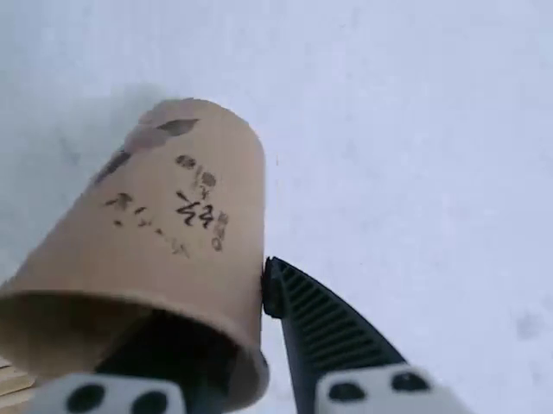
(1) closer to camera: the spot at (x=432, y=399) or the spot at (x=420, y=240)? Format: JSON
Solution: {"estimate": "spot at (x=432, y=399)"}
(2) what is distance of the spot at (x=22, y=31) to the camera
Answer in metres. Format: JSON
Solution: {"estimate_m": 0.178}
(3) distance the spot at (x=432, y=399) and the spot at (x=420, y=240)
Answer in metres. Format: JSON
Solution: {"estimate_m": 0.133}
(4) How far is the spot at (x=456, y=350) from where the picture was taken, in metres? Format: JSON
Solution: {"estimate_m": 0.203}
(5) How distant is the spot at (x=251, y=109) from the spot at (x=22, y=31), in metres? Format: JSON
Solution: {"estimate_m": 0.110}
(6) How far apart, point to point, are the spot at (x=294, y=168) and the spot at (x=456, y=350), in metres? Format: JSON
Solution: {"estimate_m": 0.127}
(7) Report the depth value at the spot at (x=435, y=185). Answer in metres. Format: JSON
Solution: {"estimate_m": 0.201}
